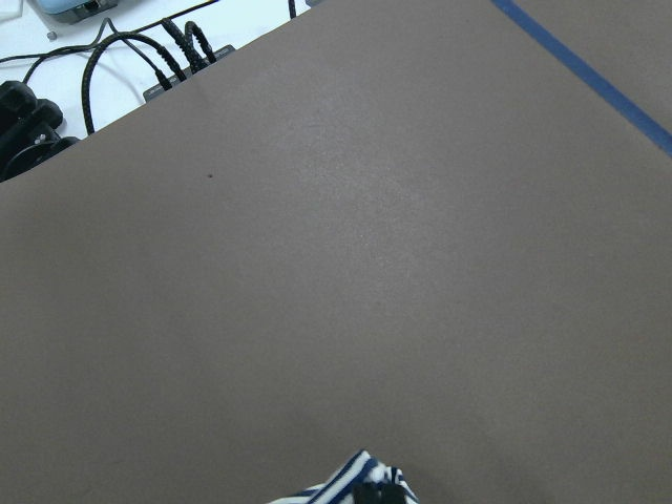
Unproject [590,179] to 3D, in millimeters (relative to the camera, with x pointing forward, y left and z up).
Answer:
(255, -133, 38)

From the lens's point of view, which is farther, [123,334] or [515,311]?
[123,334]

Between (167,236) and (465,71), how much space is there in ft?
0.663

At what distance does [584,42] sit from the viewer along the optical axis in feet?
0.955

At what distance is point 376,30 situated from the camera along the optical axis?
0.317 meters

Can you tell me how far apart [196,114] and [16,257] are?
0.447 ft

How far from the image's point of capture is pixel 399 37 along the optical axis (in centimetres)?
31.2

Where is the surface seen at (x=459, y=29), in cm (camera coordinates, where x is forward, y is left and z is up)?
(30.8, -7.7, 14.0)

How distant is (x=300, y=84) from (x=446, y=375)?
0.648 ft

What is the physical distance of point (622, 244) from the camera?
0.239m

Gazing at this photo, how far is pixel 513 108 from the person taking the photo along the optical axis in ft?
0.915

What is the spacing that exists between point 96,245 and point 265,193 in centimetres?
10.2

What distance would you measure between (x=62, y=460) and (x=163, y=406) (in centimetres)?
5.3

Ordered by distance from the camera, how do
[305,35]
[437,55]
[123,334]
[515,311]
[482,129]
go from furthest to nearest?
[305,35], [437,55], [482,129], [123,334], [515,311]

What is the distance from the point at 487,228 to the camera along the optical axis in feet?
0.828

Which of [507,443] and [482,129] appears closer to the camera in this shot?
[507,443]

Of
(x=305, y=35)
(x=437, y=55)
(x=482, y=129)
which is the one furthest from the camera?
(x=305, y=35)

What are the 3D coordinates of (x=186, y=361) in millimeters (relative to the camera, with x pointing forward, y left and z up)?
(243, 76, -56)

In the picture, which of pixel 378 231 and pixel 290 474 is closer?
pixel 290 474

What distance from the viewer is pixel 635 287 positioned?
0.755 ft

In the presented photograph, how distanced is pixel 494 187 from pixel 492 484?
5.73 inches

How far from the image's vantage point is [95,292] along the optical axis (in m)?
0.267

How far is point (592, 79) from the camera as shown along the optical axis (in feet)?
0.918
